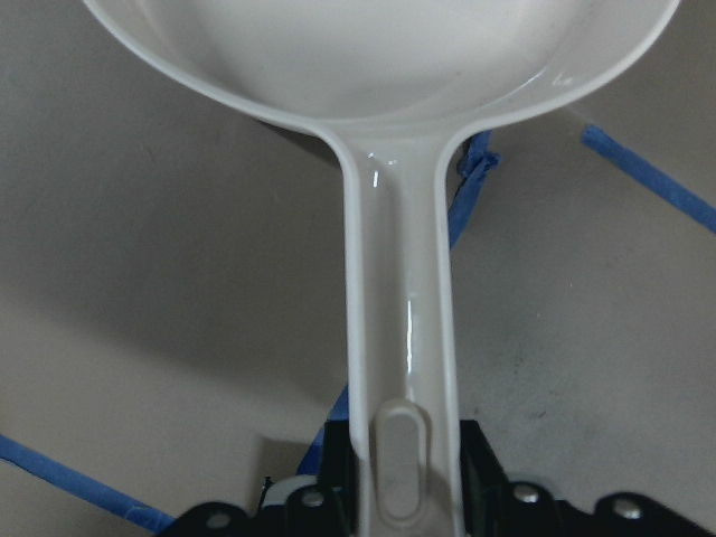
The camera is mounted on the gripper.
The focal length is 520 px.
more distant: pixel 508,86 or pixel 506,512:
pixel 508,86
real distance pixel 552,114 to pixel 93,66:
19.2 cm
pixel 9,128 distance from viewpoint:
20.3 cm
